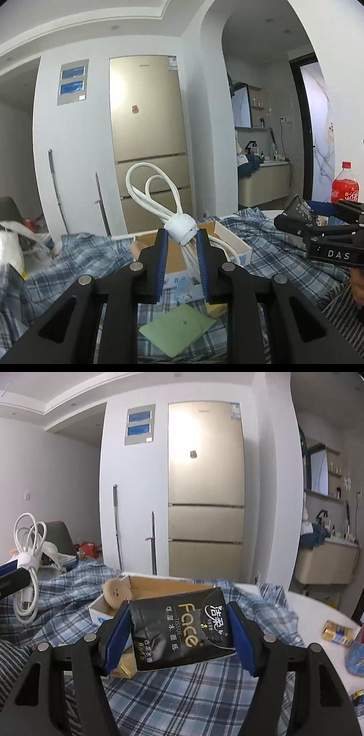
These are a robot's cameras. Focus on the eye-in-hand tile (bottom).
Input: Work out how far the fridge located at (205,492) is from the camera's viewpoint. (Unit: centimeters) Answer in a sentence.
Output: The fridge located at (205,492) is at a depth of 108.1 centimeters.
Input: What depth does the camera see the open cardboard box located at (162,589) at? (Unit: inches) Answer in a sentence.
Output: The range from the camera to the open cardboard box located at (162,589) is 17.7 inches.
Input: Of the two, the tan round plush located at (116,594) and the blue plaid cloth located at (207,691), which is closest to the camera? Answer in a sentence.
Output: The nearer to the camera, of the tan round plush located at (116,594) and the blue plaid cloth located at (207,691), is the blue plaid cloth.
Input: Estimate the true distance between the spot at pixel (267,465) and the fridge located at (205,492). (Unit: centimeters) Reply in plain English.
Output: Straight-line distance, the spot at pixel (267,465) to the fridge located at (205,492): 68.2 centimeters.
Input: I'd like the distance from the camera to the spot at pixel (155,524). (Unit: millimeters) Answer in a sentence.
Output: In camera coordinates, the spot at pixel (155,524) has a depth of 1715 millimeters.
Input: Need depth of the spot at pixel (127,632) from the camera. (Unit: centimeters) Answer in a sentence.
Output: The spot at pixel (127,632) appears at a camera distance of 9.5 centimeters.
